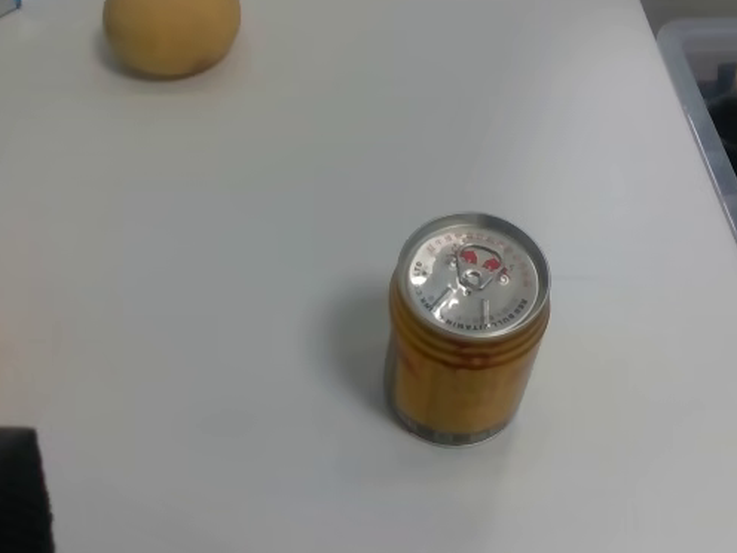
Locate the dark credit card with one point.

This image doesn't seem to have a dark credit card in it.

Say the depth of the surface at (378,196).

48.7 cm

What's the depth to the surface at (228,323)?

43.8 cm

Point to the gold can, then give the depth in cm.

(467,330), 33.4 cm

